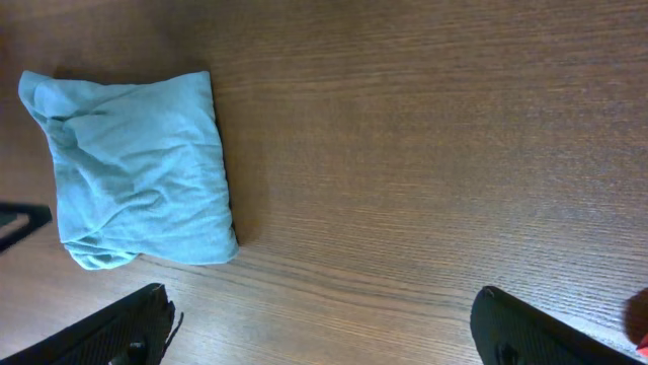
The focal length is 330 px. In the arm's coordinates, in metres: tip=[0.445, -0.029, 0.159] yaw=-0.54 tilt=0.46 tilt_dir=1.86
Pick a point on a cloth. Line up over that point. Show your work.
Cloth: at (143, 196)
Where the gripper would land: (397, 201)
Error right in the image: about -0.215 m
Error up in the image: about -0.004 m
Image right, in the arm's axes = (cos(yaw), sin(yaw)) = (cos(-0.54), sin(-0.54)) = (0.858, -0.514)
Image up, in the arm's axes = (-sin(yaw), cos(yaw)) = (0.514, 0.858)
Move = error right * image right + error up * image up = -0.215 * (0.858, -0.514) + (-0.004) * (0.514, 0.858) = (-0.187, 0.107) m
Target = tip + move = (0.445, -0.029) + (-0.187, 0.107) = (0.258, 0.078) m
Distance to move = sqrt((-0.187)^2 + 0.107^2) = 0.215 m
Already lined up (within 0.02 m)? 0.215 >= 0.02, so no
